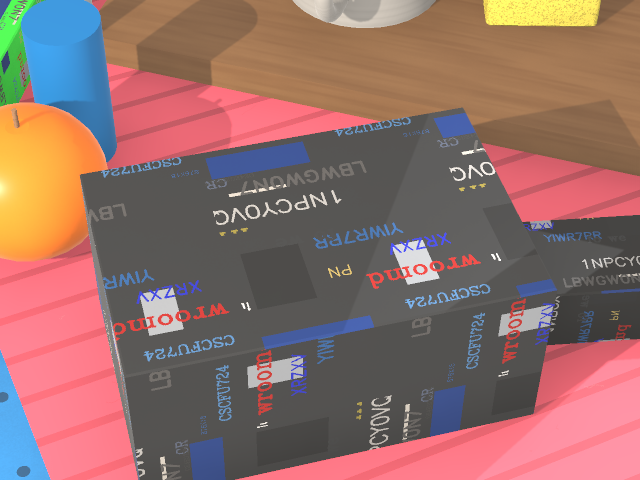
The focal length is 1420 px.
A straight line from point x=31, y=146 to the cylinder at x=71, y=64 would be 58 millimetres long.
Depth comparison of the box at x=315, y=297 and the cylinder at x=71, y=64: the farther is the cylinder.
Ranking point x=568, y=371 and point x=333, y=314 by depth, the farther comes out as point x=568, y=371.
